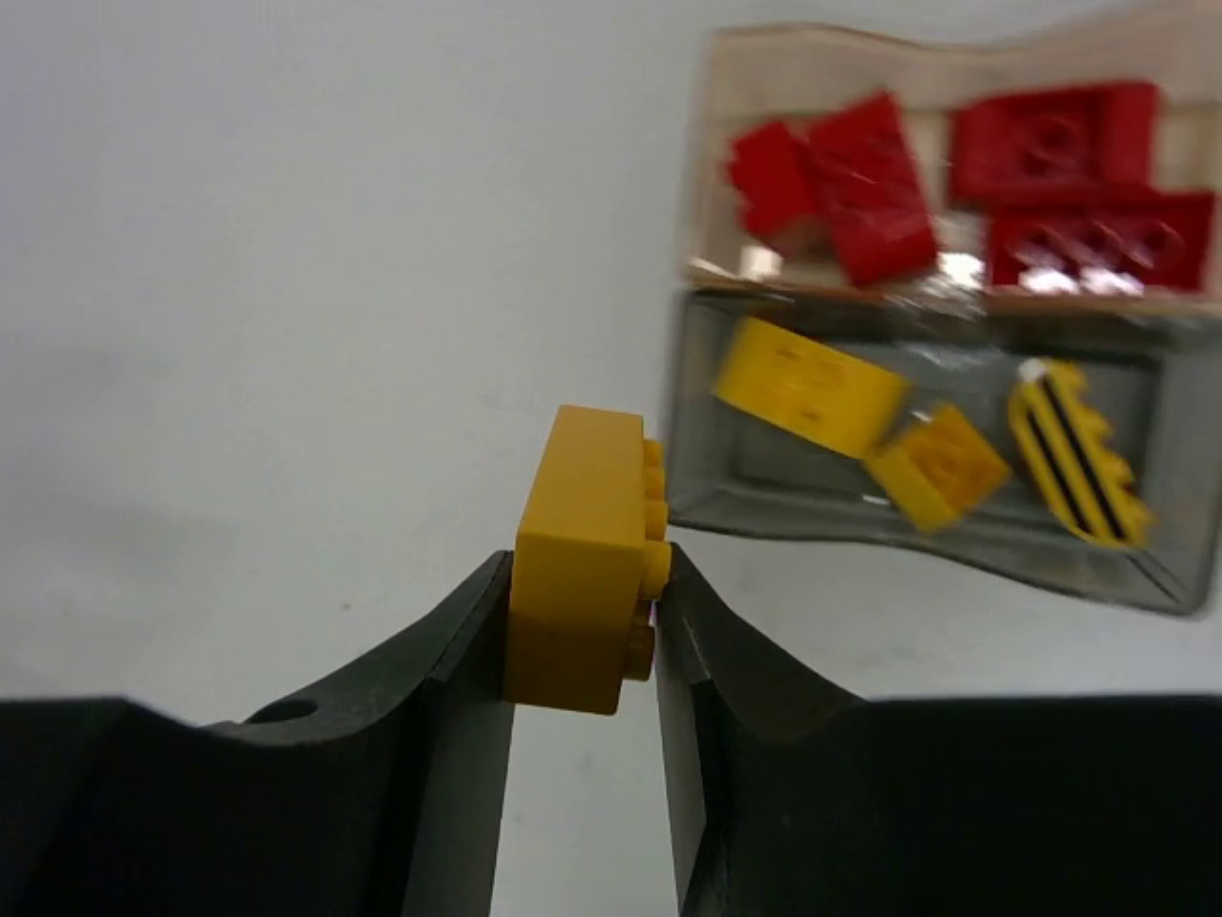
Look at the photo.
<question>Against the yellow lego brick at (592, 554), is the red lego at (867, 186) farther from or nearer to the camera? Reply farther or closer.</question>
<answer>farther</answer>
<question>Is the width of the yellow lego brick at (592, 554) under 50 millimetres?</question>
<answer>Yep.</answer>
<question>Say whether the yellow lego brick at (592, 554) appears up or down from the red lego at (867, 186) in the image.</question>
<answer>down</answer>
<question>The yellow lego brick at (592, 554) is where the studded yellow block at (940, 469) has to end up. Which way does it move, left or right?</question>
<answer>left</answer>
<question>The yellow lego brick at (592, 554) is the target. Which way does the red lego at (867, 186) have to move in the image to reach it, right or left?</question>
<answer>left</answer>
